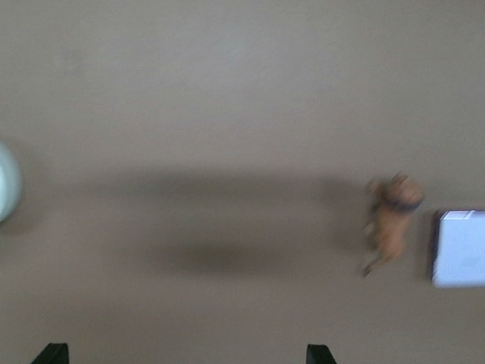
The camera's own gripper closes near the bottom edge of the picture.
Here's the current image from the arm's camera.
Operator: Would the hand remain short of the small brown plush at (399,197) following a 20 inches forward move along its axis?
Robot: no
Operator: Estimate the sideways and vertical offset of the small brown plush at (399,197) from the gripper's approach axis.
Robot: right by 19.3 centimetres, up by 4.6 centimetres
